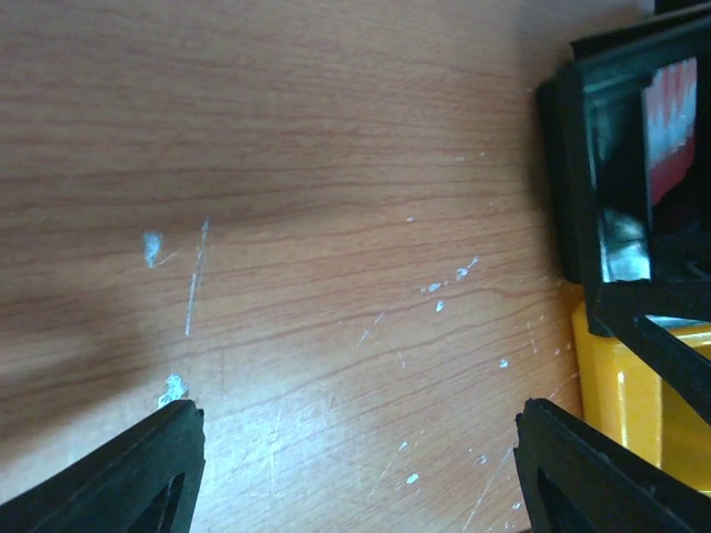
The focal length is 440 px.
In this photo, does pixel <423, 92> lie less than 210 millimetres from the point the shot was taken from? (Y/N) Y
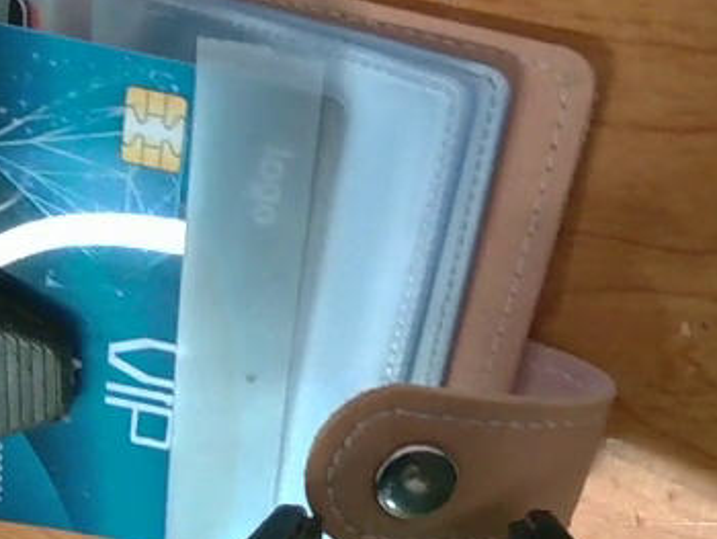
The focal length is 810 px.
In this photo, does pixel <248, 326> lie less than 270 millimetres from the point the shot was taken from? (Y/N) Y
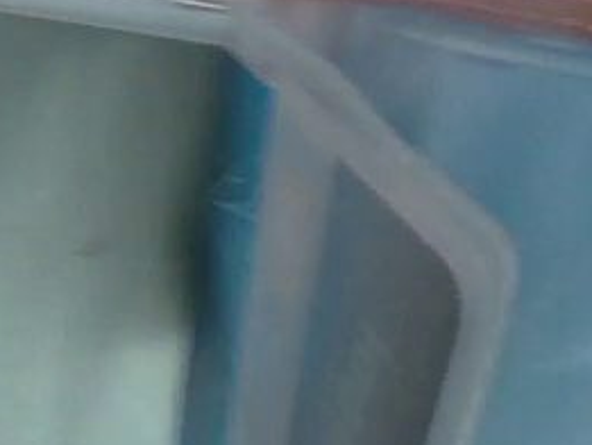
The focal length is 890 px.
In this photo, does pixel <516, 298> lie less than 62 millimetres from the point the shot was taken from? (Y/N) N
